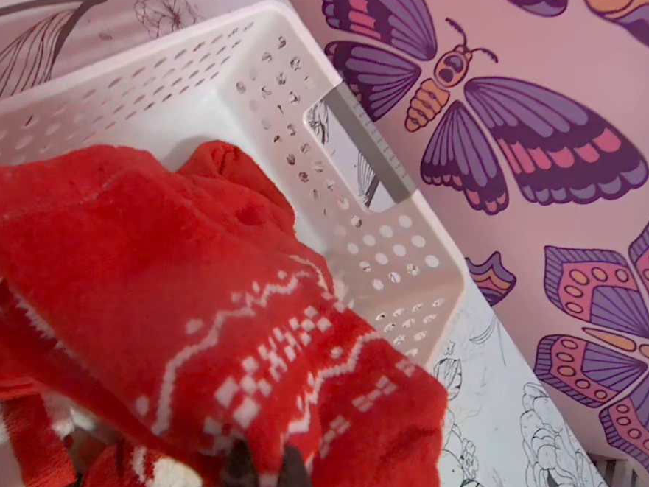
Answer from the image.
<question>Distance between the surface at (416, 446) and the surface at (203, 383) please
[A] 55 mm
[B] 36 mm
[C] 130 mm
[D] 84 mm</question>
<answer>A</answer>
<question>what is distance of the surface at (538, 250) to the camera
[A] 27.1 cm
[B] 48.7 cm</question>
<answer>B</answer>
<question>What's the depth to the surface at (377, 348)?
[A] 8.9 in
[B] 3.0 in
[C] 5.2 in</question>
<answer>C</answer>
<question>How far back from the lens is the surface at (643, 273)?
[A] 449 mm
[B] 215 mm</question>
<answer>A</answer>
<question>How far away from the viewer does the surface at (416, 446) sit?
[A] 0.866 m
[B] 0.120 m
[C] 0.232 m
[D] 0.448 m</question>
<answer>B</answer>
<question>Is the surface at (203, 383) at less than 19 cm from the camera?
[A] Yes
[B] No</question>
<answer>A</answer>
